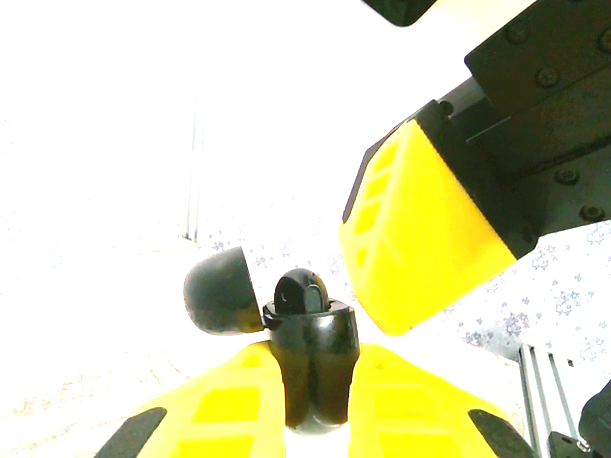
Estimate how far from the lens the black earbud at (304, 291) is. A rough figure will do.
9 centimeters

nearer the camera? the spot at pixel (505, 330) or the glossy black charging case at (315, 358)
the glossy black charging case at (315, 358)

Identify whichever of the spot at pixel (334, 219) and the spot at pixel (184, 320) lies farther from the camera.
the spot at pixel (334, 219)

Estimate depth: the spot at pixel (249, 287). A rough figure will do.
9 centimeters

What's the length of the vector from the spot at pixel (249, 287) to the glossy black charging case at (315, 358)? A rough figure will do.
2 centimeters

